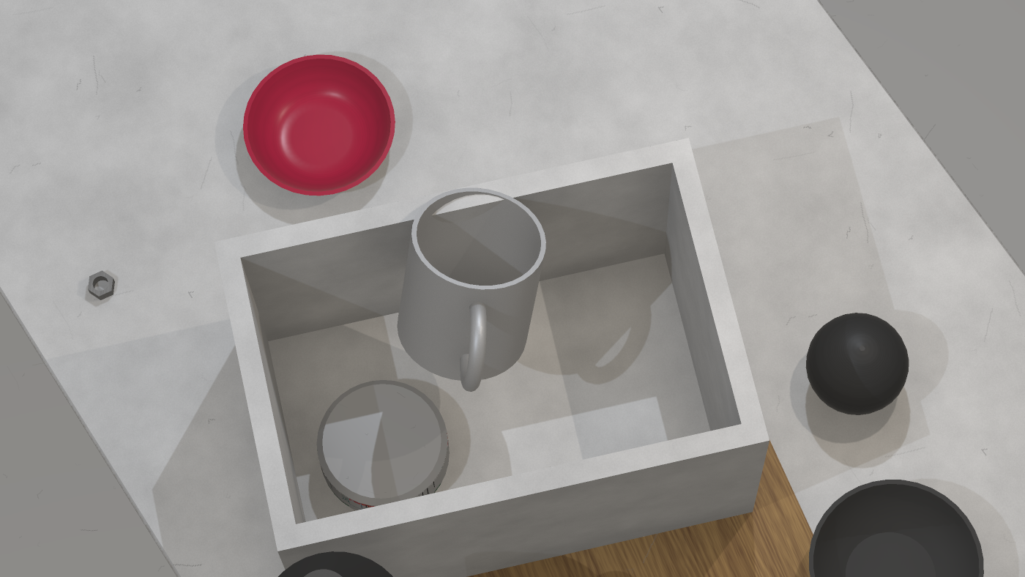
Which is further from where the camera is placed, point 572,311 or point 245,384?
point 572,311

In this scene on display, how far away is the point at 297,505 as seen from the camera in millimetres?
1785

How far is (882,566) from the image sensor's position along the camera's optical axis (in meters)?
1.845

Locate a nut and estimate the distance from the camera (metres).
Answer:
(97, 278), 1.920 metres

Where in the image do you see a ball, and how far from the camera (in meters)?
(857,364), 1.827 meters

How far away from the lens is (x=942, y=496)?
1.825m

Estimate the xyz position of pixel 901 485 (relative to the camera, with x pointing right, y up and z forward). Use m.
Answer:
(0.250, -0.126, 1.829)

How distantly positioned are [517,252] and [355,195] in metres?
0.200

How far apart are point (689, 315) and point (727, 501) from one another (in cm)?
12.5

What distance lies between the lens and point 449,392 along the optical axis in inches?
74.44

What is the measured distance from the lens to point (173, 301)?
191.9 centimetres

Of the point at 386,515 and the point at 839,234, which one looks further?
the point at 839,234

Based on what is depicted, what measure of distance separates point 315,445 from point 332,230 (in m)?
0.191

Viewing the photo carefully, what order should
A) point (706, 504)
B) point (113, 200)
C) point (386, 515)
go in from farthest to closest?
point (113, 200) → point (706, 504) → point (386, 515)

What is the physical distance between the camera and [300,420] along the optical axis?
1887mm

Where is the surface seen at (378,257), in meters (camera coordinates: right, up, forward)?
(-0.085, 0.020, 1.801)

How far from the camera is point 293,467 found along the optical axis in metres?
1.868

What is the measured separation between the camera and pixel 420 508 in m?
1.693

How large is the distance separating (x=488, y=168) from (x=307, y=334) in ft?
0.556
